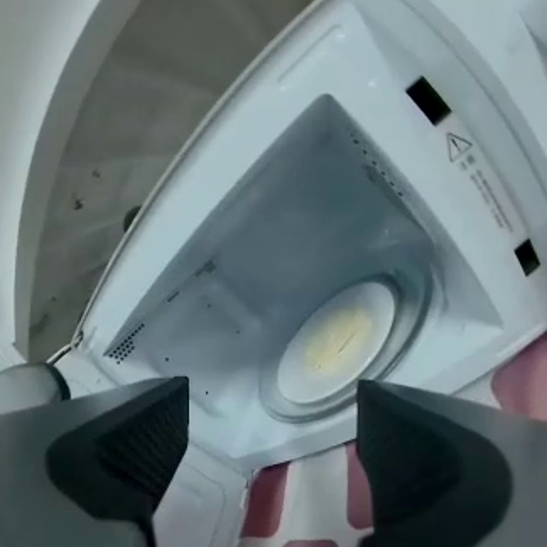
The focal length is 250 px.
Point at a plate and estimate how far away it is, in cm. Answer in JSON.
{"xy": [336, 331], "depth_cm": 28.4}
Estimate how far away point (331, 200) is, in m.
0.366
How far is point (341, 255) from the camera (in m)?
0.399
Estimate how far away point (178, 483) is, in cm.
19.1
